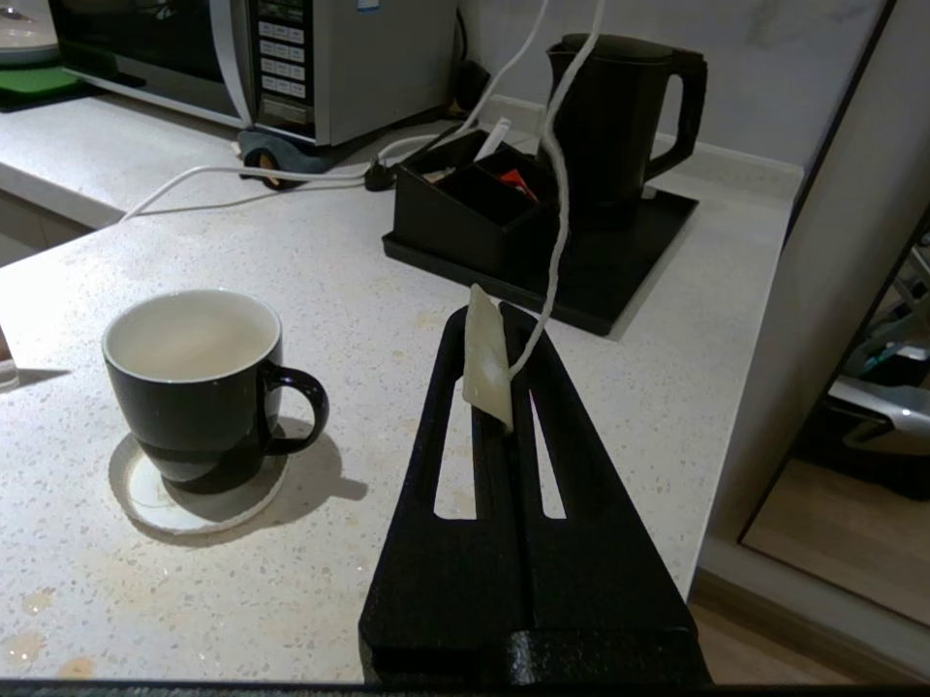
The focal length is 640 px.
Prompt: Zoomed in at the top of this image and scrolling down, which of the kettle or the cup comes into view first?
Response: The kettle

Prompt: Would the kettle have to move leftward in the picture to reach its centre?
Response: Yes

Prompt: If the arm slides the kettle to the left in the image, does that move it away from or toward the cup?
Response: Toward

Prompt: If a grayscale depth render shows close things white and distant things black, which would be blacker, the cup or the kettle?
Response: The kettle

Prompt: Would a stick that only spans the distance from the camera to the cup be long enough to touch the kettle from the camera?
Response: No

